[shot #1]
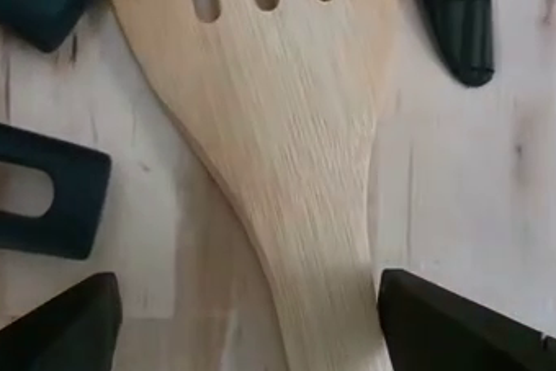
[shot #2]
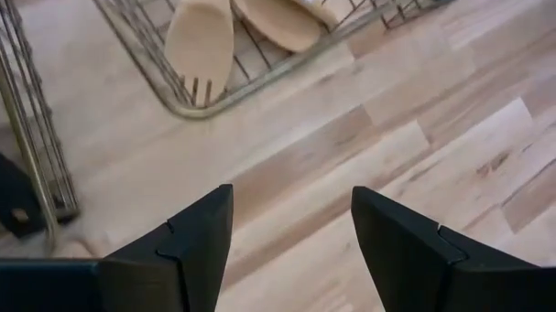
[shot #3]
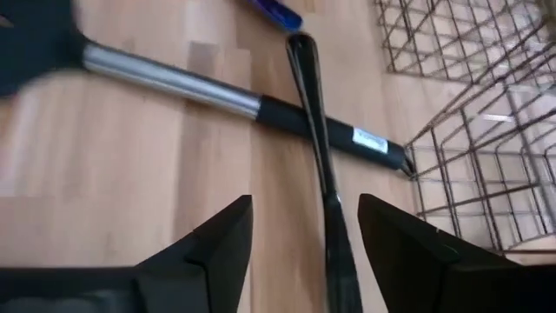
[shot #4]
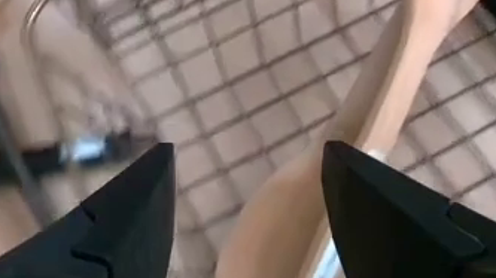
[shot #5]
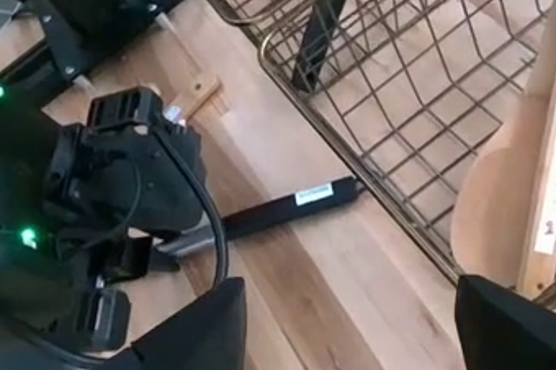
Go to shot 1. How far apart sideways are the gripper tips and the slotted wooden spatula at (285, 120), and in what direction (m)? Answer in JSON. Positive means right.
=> {"right_m": 0.006}
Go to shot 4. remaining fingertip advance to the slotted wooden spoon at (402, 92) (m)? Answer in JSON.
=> {"estimate_m": 0.134}
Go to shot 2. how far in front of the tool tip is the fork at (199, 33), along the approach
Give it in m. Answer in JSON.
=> {"estimate_m": 0.215}
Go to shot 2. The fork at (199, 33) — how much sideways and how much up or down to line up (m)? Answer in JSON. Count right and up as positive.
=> {"right_m": -0.076, "up_m": 0.064}
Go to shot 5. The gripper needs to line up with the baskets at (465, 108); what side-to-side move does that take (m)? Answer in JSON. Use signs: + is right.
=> {"right_m": 0.101}
